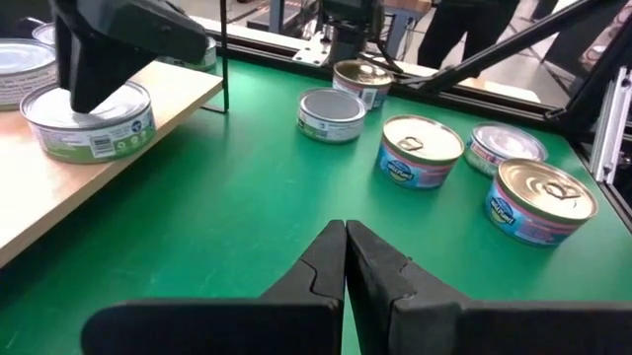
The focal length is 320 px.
Seen from the camera, the spot at <388, 262> lies at a depth of 0.07 metres.
The straight-line distance between the spot at <206, 234> and the spot at <511, 66> is 3.29 metres.
The spot at <418, 98> is at a depth of 0.49 metres.
The estimated distance from the spot at <418, 98> to the spot at <185, 240> is 0.40 metres.
The camera is separated from the spot at <525, 270> by 0.27 metres.
